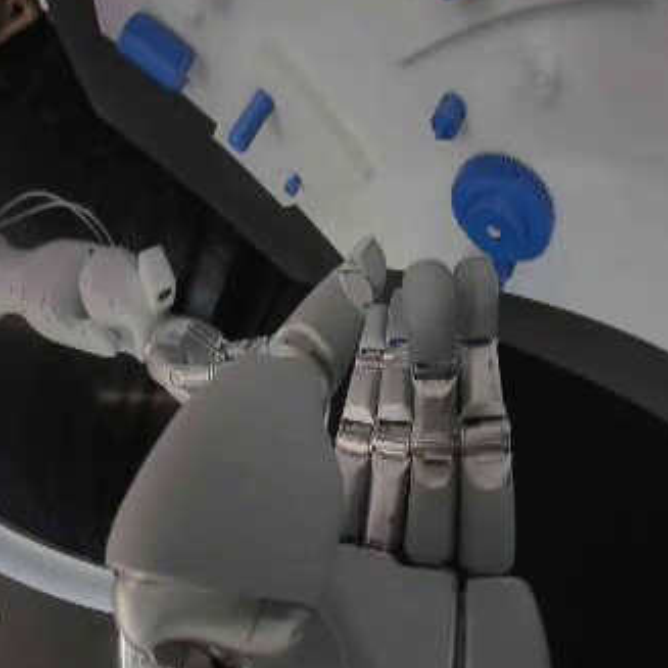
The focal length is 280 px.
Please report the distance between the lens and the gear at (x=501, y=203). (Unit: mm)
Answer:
129 mm
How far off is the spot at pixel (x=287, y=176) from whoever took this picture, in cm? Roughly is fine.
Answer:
25 cm
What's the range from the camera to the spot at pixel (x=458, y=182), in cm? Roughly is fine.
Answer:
15 cm
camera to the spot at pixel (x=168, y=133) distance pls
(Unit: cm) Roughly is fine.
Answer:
35 cm
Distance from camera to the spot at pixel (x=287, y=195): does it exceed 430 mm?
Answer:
no
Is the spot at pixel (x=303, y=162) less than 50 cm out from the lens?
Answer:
yes
